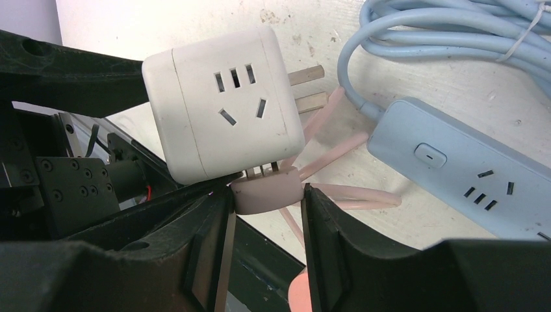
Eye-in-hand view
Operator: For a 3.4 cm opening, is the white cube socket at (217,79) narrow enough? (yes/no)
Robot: No.
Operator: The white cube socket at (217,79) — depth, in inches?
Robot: 4.2
